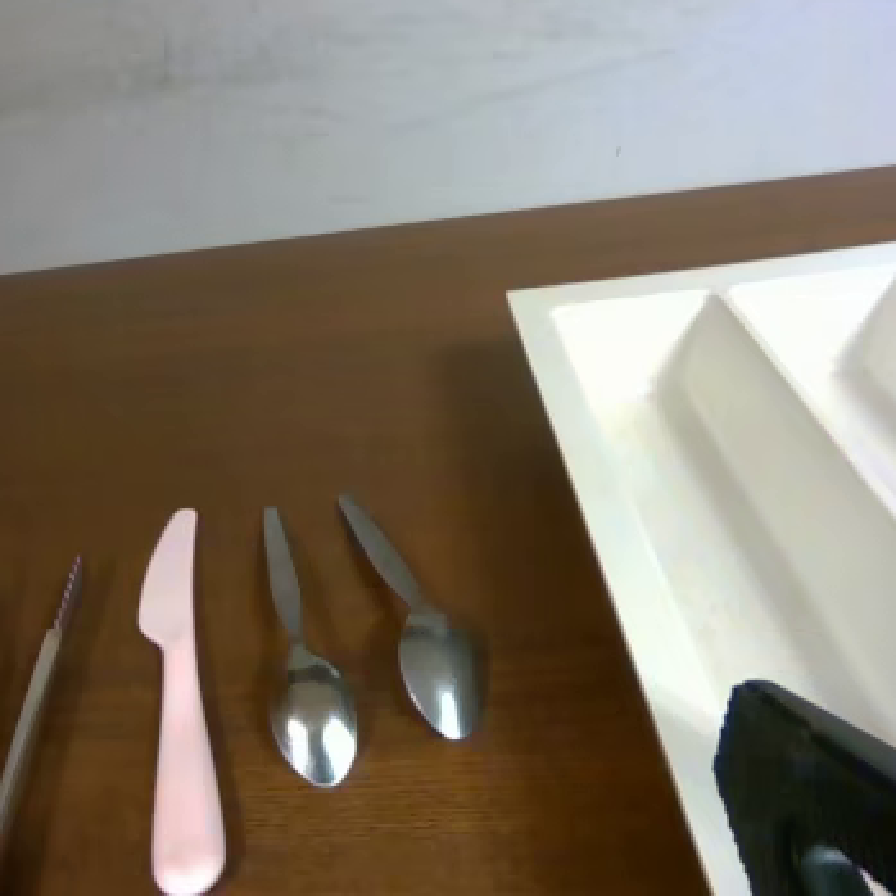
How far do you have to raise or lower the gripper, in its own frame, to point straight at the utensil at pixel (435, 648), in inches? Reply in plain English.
The up/down offset of the utensil at pixel (435, 648) from the tool axis, in the gripper frame, is 4.6 inches down.
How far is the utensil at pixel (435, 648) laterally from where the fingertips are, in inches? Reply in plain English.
To be in line with the utensil at pixel (435, 648), the fingertips should slide 1.4 inches right.
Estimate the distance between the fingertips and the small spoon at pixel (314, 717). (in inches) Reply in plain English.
The gap between the jaw tips and the small spoon at pixel (314, 717) is about 7.2 inches.
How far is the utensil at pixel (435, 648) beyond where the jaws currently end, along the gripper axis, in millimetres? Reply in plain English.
Along the gripper's pointing direction, the utensil at pixel (435, 648) lies ahead of the fingertips by 152 millimetres.
